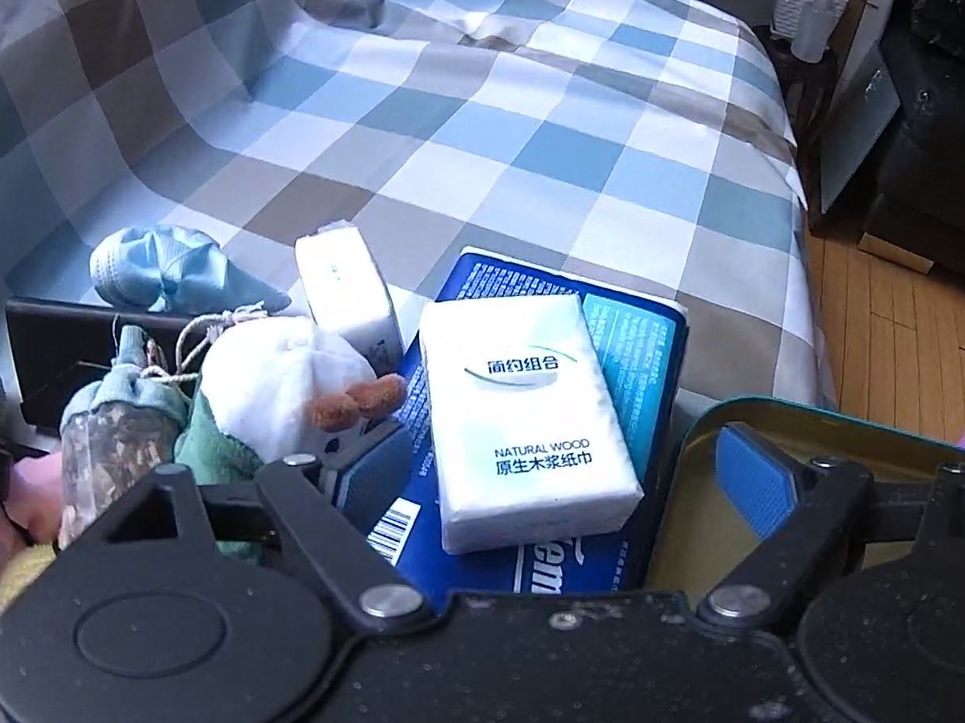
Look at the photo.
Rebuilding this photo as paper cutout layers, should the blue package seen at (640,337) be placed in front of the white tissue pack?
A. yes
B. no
B
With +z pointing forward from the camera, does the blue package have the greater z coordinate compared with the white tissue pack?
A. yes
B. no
A
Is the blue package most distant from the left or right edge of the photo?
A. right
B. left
B
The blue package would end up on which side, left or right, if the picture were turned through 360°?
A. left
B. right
B
